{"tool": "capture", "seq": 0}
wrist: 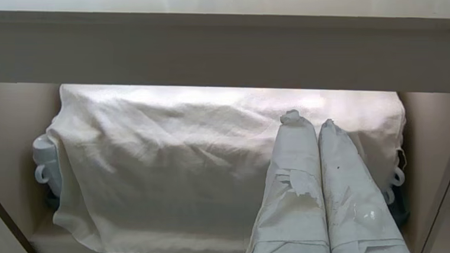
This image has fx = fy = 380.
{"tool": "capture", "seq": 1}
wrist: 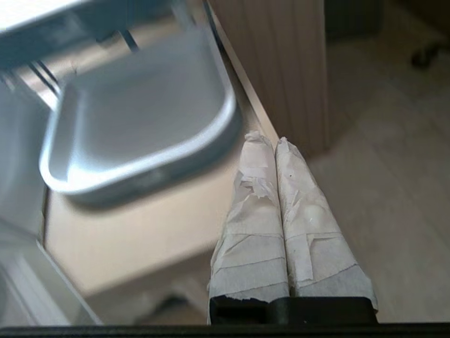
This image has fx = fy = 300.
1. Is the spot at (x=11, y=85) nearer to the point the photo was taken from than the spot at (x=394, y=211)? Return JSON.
{"estimate": true}
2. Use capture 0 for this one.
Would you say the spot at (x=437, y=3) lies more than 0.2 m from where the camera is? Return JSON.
{"estimate": true}
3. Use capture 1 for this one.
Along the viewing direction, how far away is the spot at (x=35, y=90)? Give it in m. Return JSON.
{"estimate_m": 0.709}
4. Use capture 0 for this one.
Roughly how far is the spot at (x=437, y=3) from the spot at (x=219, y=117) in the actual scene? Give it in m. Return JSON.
{"estimate_m": 0.468}
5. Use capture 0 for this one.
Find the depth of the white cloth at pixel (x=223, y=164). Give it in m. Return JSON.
{"estimate_m": 0.772}
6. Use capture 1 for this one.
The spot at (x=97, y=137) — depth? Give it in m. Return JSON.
{"estimate_m": 0.622}
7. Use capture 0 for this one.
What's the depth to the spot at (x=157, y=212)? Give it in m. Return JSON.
{"estimate_m": 0.834}
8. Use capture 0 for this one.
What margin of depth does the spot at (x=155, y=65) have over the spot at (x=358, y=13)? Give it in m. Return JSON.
{"estimate_m": 0.091}
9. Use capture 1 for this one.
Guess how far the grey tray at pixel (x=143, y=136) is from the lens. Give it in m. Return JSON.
{"estimate_m": 0.588}
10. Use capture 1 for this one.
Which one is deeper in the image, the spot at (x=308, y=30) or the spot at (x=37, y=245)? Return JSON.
{"estimate": "spot at (x=308, y=30)"}
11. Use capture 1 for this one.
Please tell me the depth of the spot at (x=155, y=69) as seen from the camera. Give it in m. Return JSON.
{"estimate_m": 0.688}
